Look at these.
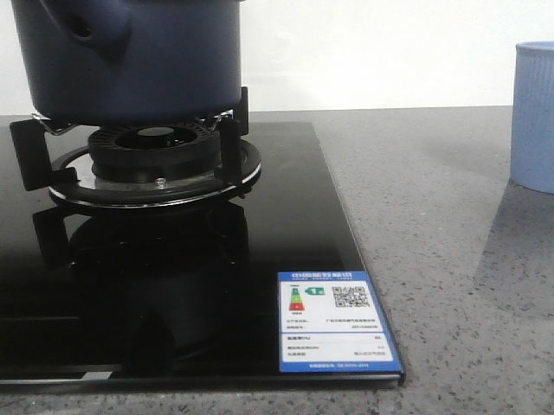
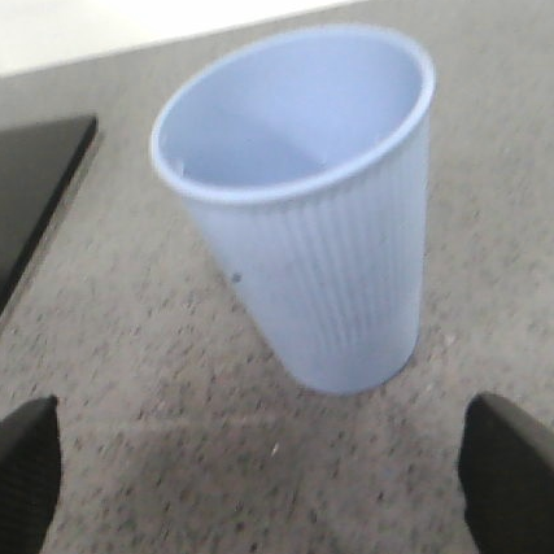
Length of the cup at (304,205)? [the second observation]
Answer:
11.5 centimetres
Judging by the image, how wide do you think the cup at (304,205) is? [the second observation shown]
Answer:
7.3 centimetres
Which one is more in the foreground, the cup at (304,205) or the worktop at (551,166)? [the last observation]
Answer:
the cup
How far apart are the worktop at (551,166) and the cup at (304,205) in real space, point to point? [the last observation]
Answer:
18.4 centimetres
